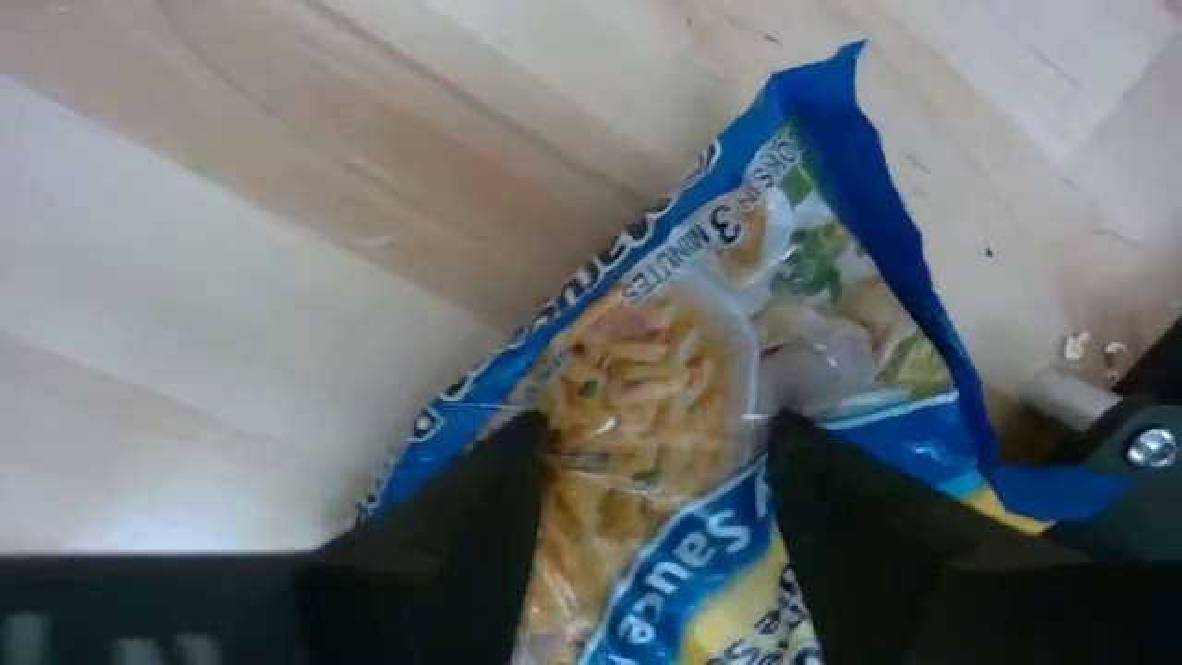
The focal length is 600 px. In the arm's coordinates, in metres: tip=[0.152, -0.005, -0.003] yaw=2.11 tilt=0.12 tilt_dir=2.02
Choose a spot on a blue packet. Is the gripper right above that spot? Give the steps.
Blue packet: at (741, 399)
Going straight down, the gripper lands at: (659, 438)
Gap right in the picture ~ 0.010 m
Gap up in the picture ~ 0.013 m
Picture right, in the arm's axes = (cos(yaw), sin(yaw)) = (cos(2.11), sin(2.11)) = (-0.513, 0.858)
Picture up, in the arm's axes = (-sin(yaw), cos(yaw)) = (-0.858, -0.513)
Move = gap right * picture right + gap up * picture up = 0.010 * (-0.513, 0.858) + 0.013 * (-0.858, -0.513) = (-0.016, 0.002) m
New position = tip + move = (0.152, -0.005) + (-0.016, 0.002) = (0.136, -0.003) m
Distance to move = sqrt((-0.016)**2 + 0.002**2) = 0.016 m
Lined up (within 0.02 m)? 0.016 < 0.02, so yes
